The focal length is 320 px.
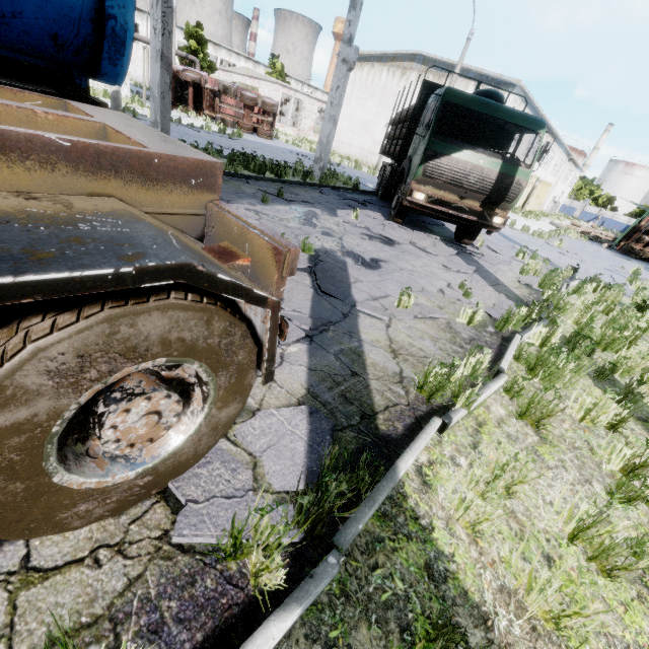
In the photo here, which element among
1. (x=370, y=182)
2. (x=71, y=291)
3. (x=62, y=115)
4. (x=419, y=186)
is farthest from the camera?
(x=370, y=182)

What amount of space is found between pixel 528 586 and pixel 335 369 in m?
2.04

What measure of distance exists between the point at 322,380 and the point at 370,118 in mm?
33226

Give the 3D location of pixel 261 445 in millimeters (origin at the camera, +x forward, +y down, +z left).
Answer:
(2258, 843, 441)

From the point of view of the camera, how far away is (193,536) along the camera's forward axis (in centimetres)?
163

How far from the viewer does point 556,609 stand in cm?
176

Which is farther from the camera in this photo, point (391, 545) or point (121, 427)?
point (391, 545)

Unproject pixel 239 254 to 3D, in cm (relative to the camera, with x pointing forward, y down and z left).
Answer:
(168, -36, 44)

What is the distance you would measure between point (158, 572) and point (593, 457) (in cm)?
379

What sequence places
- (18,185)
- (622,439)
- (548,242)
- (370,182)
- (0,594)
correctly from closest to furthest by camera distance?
1. (18,185)
2. (0,594)
3. (622,439)
4. (548,242)
5. (370,182)

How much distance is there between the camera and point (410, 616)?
167cm

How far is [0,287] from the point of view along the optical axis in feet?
2.67

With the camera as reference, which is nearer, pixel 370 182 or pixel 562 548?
pixel 562 548

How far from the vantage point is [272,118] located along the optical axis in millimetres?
26562

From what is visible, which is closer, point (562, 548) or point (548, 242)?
point (562, 548)

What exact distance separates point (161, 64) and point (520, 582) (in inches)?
468

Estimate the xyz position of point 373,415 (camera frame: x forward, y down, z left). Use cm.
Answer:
(285, 80, -43)

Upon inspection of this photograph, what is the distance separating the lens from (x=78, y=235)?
1.09 meters

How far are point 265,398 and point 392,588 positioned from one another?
150cm

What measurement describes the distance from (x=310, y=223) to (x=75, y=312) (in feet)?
23.5

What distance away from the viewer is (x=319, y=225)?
7883 mm

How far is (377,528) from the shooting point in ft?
6.60

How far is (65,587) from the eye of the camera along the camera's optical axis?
1.42 metres
